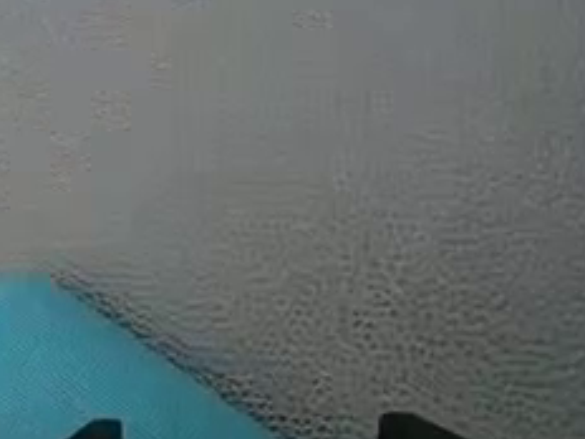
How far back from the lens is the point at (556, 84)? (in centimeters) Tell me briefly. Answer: In this image, the depth of the point at (556, 84) is roughly 12.6 centimeters.
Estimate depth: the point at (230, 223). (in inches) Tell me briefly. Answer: The point at (230, 223) appears at a camera distance of 5.1 inches.
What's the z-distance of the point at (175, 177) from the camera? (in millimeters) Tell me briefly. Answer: From the viewpoint of this photo, the point at (175, 177) is 131 millimeters away.
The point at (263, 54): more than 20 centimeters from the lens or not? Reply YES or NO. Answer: NO
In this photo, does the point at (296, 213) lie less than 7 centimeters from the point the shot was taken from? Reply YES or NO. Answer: NO
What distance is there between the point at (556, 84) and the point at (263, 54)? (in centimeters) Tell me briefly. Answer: distance from the point at (556, 84) to the point at (263, 54) is roughly 4.3 centimeters
